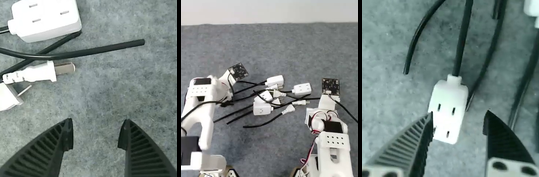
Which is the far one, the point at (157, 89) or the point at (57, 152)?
the point at (157, 89)
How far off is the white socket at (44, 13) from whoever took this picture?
0.150 m
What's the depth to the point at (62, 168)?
0.161 m
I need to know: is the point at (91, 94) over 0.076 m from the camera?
yes
